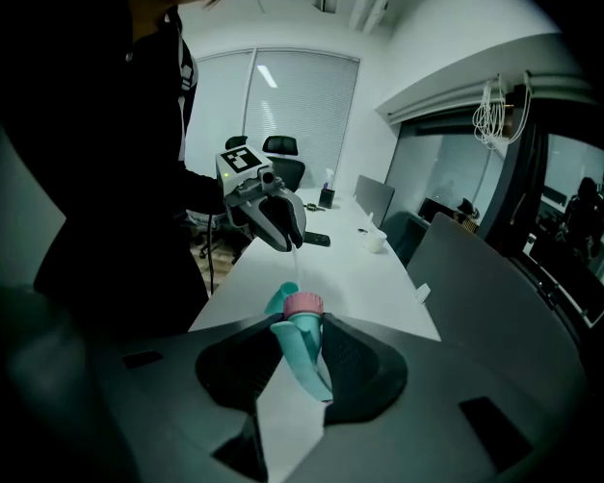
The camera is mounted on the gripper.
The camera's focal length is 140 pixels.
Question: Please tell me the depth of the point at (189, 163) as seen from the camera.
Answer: Approximately 1596 millimetres.

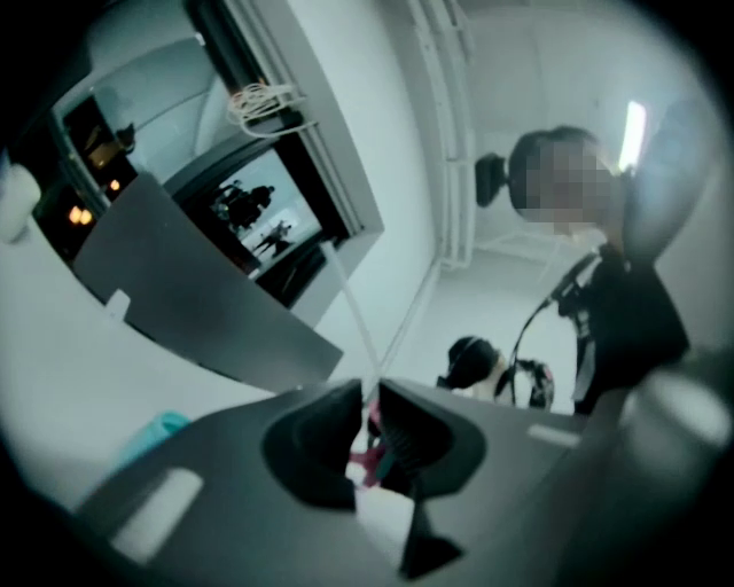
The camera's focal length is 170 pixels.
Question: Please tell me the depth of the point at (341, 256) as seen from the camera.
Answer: Approximately 1051 millimetres.

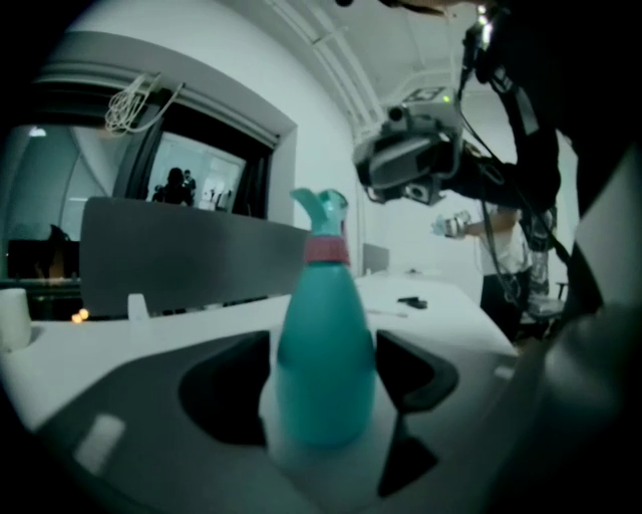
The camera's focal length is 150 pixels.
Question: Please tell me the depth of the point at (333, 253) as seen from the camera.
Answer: Approximately 88 millimetres.

